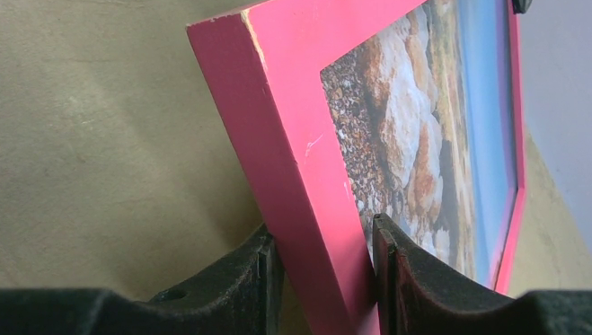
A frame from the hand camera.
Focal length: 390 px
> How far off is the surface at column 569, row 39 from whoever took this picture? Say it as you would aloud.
Fifty-nine centimetres
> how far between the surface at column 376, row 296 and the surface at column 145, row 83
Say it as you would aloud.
Sixteen centimetres
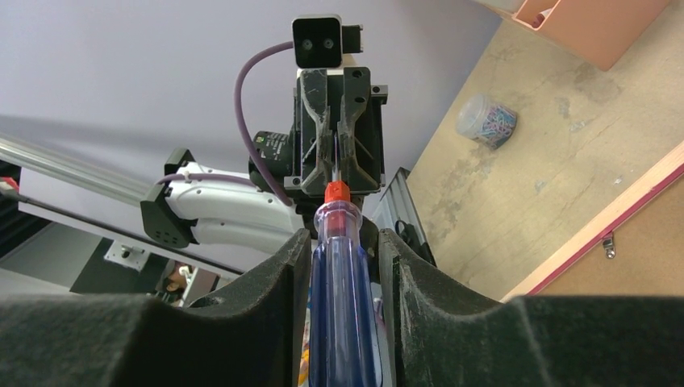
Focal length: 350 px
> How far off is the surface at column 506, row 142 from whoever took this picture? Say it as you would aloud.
Forty-six centimetres
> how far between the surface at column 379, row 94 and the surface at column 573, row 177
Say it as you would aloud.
Twenty-one centimetres
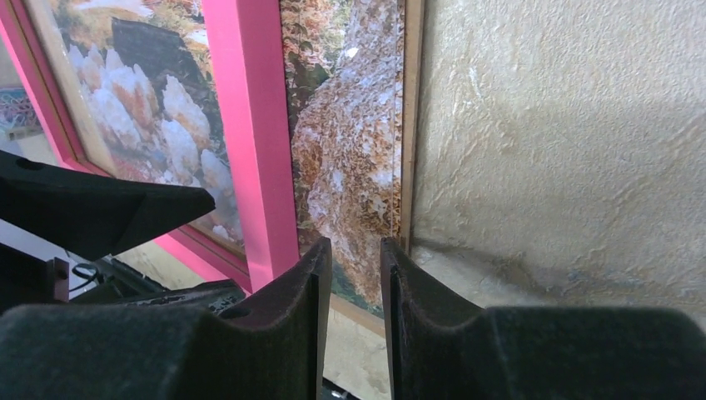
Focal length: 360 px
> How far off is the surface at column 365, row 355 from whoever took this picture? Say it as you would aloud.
Twenty-one centimetres
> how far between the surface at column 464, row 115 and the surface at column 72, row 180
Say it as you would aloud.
Eighteen centimetres
